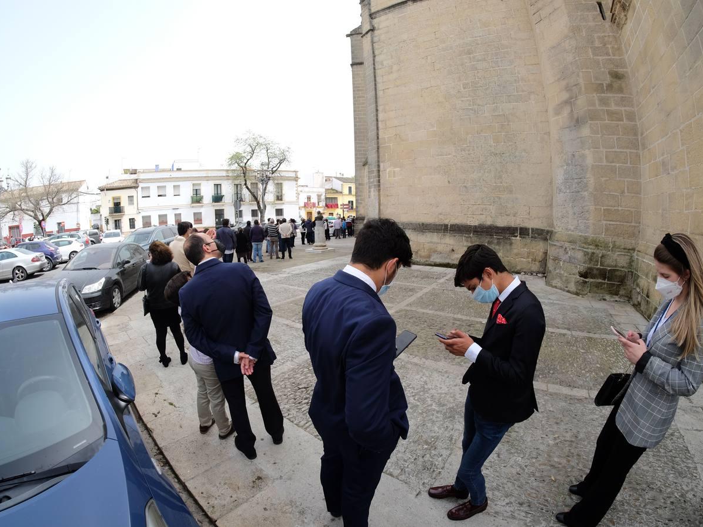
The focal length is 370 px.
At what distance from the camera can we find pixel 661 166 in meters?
6.04

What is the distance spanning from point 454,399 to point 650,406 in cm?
191

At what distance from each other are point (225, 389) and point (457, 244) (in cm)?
893

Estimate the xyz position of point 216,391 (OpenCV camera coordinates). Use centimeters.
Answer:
(-115, 108, 310)

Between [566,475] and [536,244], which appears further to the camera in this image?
[536,244]

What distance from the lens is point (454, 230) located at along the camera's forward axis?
10.7 m

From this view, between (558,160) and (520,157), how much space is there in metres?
1.43

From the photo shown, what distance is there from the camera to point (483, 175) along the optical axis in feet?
33.1

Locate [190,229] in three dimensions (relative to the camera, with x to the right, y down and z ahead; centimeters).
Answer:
(-309, -64, 697)

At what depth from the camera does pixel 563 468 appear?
2751 mm

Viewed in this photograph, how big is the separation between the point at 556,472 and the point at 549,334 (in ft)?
10.0

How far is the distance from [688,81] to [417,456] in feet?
18.7

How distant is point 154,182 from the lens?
45.1m

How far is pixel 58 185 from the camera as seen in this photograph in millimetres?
39792

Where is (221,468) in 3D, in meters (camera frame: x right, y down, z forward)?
(-1.02, 1.59, 2.85)

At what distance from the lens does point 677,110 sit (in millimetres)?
5292

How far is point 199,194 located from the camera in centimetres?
4711

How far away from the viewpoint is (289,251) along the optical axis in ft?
46.2

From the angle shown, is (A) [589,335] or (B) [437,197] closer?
(A) [589,335]

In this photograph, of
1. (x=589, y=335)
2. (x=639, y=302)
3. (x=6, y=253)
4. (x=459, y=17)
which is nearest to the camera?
(x=589, y=335)

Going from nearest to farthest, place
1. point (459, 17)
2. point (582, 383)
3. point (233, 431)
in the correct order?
point (233, 431)
point (582, 383)
point (459, 17)

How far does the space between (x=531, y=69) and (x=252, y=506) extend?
34.9 feet

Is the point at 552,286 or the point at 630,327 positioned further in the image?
the point at 552,286
